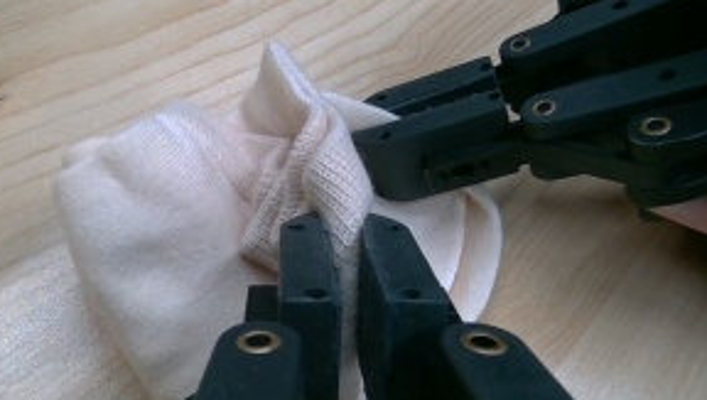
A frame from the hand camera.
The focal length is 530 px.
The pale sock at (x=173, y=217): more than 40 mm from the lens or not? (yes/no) yes
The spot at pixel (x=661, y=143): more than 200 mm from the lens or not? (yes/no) no
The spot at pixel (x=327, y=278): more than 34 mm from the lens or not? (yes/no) yes
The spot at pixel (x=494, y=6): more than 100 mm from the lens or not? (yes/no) yes
